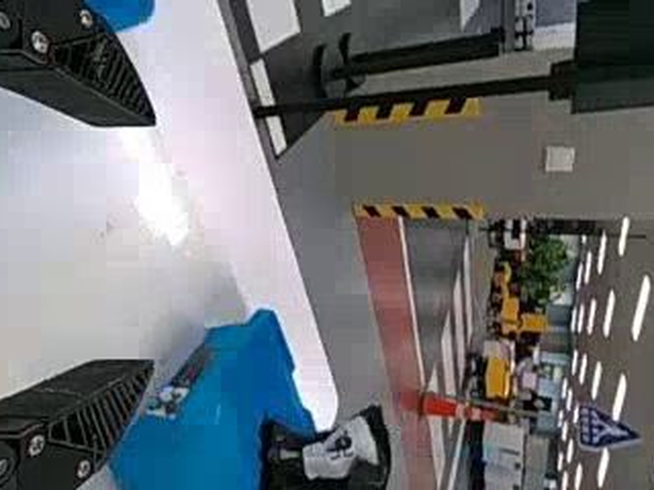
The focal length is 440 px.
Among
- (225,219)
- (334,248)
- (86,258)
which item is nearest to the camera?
(86,258)

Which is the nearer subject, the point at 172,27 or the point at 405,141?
the point at 172,27

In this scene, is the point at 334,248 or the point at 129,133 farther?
the point at 334,248

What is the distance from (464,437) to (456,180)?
6973 millimetres

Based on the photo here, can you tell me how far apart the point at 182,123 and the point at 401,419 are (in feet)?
14.612

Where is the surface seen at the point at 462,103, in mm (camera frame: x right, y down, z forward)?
(682, -716, 2244)

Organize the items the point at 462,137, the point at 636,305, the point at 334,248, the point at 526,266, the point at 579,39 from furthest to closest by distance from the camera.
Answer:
the point at 526,266 → the point at 636,305 → the point at 334,248 → the point at 462,137 → the point at 579,39

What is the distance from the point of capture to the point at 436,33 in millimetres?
4727

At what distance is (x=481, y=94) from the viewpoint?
1.470 metres

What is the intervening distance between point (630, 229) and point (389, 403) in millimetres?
6090

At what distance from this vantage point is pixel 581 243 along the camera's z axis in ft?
34.395

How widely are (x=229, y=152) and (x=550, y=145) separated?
2.093 m

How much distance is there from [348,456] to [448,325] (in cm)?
611.0

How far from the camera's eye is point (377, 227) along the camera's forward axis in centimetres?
340.1

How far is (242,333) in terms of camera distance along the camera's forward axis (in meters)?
0.473

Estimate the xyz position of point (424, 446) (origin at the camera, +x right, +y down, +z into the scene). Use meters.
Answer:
(1.143, 2.388, 5.262)

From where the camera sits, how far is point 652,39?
126.8cm

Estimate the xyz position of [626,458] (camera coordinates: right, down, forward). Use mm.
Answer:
(4327, 3100, 6512)

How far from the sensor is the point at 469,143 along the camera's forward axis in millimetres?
2349

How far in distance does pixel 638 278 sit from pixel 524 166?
5.941 meters

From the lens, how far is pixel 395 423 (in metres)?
4.229

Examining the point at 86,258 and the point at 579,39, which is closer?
the point at 86,258

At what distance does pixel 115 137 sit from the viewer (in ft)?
1.285
